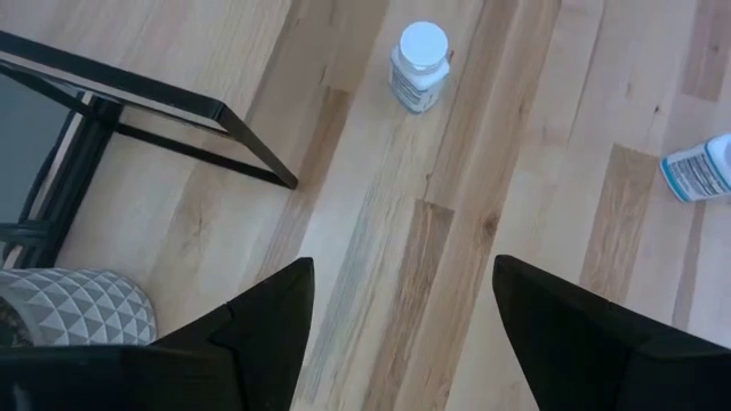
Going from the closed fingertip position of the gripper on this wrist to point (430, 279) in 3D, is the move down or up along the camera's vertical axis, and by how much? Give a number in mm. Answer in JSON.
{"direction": "down", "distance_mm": 47}

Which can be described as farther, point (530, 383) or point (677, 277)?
point (677, 277)

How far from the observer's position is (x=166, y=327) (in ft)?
1.15

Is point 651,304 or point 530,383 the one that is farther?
point 651,304

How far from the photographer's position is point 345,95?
1.254 ft

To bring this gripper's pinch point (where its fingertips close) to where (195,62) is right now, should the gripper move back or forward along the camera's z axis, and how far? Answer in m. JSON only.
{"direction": "forward", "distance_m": 0.121}

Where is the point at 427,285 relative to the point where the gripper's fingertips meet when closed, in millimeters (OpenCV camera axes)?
(46, 54, 243)

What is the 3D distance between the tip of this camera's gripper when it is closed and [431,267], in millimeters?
253

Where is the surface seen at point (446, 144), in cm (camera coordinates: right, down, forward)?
(7.7, -6.6, 37.3)

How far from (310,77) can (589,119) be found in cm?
29.0

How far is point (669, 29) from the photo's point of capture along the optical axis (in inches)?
15.19

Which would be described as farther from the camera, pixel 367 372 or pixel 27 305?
pixel 367 372

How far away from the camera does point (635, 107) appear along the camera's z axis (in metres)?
0.37

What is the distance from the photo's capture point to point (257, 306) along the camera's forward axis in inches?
2.87

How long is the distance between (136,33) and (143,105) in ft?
0.18

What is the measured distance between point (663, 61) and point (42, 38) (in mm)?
536

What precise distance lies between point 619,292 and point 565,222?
0.269ft

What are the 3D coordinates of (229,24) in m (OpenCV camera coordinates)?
(-0.089, -0.118, 0.234)

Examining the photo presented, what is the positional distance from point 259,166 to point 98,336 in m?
0.19

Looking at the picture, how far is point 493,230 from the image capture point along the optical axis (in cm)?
35.9

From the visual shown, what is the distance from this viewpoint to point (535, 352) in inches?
3.34

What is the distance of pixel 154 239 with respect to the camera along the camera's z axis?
364mm

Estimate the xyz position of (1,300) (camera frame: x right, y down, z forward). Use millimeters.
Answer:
(-227, 56, 227)

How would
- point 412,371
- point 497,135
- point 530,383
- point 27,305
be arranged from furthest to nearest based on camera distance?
point 497,135 → point 412,371 → point 27,305 → point 530,383

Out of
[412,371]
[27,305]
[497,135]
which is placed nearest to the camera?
[27,305]

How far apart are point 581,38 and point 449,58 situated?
142 mm

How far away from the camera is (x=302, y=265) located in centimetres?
9.8
